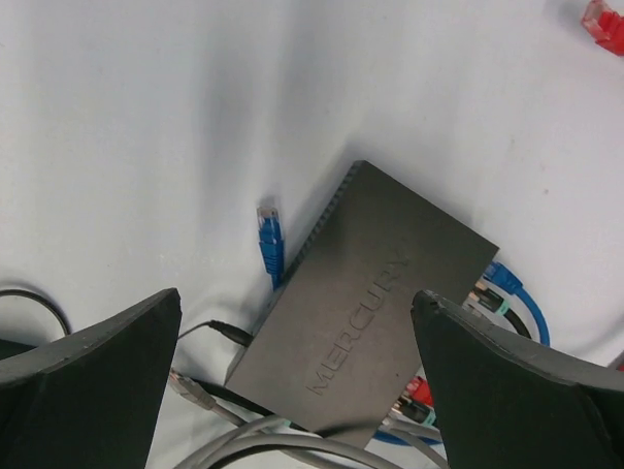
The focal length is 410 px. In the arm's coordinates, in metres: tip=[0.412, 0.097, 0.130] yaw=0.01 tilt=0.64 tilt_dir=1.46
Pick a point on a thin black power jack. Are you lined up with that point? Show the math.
Thin black power jack: at (227, 333)
Going straight down, the gripper lands at: (282, 236)
Offset right in the image ≈ -0.035 m
Offset up in the image ≈ -0.056 m
Image right, in the arm's axes = (cos(yaw), sin(yaw)) = (cos(0.01), sin(0.01)) = (1.000, 0.010)
Image up, in the arm's axes = (-sin(yaw), cos(yaw)) = (-0.010, 1.000)
Move = offset right · image right + offset up · image up = -0.035 · (1.000, 0.010) + (-0.056) · (-0.010, 1.000) = (-0.034, -0.056) m
Target = tip + move = (0.412, 0.097) + (-0.034, -0.056) = (0.378, 0.041) m
Length of the move = √((-0.034)² + (-0.056)²) = 0.066 m
Lined up (within 0.02 m)? 0.066 ≥ 0.02, so no
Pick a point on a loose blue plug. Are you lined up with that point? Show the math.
Loose blue plug: at (271, 243)
Going straight down, the gripper lands at: (282, 236)
Offset right in the image ≈ -0.006 m
Offset up in the image ≈ -0.004 m
Image right, in the arm's axes = (cos(yaw), sin(yaw)) = (cos(0.01), sin(0.01)) = (1.000, 0.010)
Image up, in the arm's axes = (-sin(yaw), cos(yaw)) = (-0.010, 1.000)
Move = offset right · image right + offset up · image up = -0.006 · (1.000, 0.010) + (-0.004) · (-0.010, 1.000) = (-0.006, -0.004) m
Target = tip + move = (0.412, 0.097) + (-0.006, -0.004) = (0.406, 0.093) m
Length of the move = √((-0.006)² + (-0.004)²) = 0.007 m
Lined up (within 0.02 m)? 0.007 < 0.02, so yes
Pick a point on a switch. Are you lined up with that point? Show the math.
Switch: at (376, 294)
Going straight down, the gripper lands at: (282, 236)
Offset right in the image ≈ 0.055 m
Offset up in the image ≈ -0.033 m
Image right, in the arm's axes = (cos(yaw), sin(yaw)) = (cos(0.01), sin(0.01)) = (1.000, 0.010)
Image up, in the arm's axes = (-sin(yaw), cos(yaw)) = (-0.010, 1.000)
Move = offset right · image right + offset up · image up = 0.055 · (1.000, 0.010) + (-0.033) · (-0.010, 1.000) = (0.055, -0.032) m
Target = tip + move = (0.412, 0.097) + (0.055, -0.032) = (0.467, 0.065) m
Length of the move = √(0.055² + (-0.032)²) = 0.064 m
Lined up (within 0.02 m)? 0.064 ≥ 0.02, so no
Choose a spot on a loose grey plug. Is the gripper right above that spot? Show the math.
Loose grey plug: at (186, 387)
Going straight down, the gripper lands at: (282, 236)
Offset right in the image ≈ -0.064 m
Offset up in the image ≈ -0.098 m
Image right, in the arm's axes = (cos(yaw), sin(yaw)) = (cos(0.01), sin(0.01)) = (1.000, 0.010)
Image up, in the arm's axes = (-sin(yaw), cos(yaw)) = (-0.010, 1.000)
Move = offset right · image right + offset up · image up = -0.064 · (1.000, 0.010) + (-0.098) · (-0.010, 1.000) = (-0.063, -0.099) m
Target = tip + move = (0.412, 0.097) + (-0.063, -0.099) = (0.349, -0.002) m
Length of the move = √((-0.063)² + (-0.099)²) = 0.117 m
Lined up (within 0.02 m)? 0.117 ≥ 0.02, so no
